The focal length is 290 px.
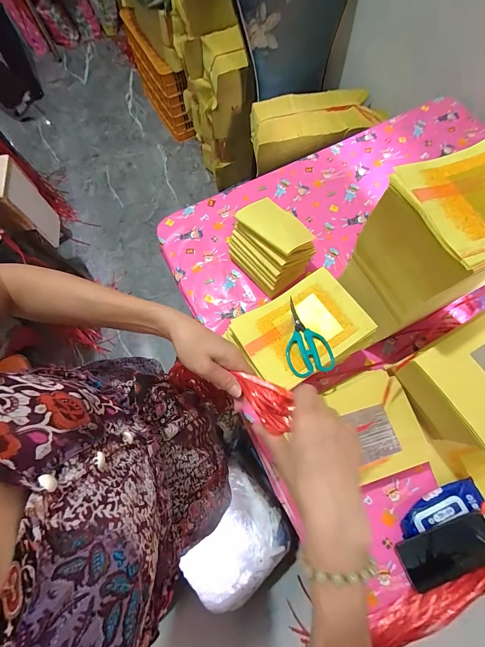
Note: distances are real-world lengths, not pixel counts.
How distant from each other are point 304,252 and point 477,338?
1.124 feet

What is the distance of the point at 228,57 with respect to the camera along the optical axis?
1121 mm

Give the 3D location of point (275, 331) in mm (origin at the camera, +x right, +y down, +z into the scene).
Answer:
(63, 15, 545)

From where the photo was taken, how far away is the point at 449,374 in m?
0.452

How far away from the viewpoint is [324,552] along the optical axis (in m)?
0.221

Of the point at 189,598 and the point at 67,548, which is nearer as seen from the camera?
the point at 67,548

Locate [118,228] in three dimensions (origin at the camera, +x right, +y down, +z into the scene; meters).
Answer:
(-0.713, -0.545, 1.660)

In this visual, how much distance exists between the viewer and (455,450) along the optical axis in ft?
1.884

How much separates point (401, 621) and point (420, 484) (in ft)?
0.720

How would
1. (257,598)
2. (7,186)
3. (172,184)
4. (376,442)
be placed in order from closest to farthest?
1. (376,442)
2. (257,598)
3. (7,186)
4. (172,184)

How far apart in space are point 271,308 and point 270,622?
0.802 m

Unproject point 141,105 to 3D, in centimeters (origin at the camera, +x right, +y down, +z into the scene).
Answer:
(-65.0, -140.3, 185.1)

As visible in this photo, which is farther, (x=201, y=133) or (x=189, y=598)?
(x=201, y=133)

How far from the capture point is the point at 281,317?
55.5cm

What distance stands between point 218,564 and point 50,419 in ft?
2.389

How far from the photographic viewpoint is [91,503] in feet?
0.680

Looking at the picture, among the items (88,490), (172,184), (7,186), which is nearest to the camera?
(88,490)

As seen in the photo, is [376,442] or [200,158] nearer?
[376,442]

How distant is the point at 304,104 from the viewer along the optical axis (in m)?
1.030

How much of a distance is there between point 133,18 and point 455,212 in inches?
81.97

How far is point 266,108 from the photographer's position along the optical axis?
42.36 inches

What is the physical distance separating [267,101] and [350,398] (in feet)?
3.638

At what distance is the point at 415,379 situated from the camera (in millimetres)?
535
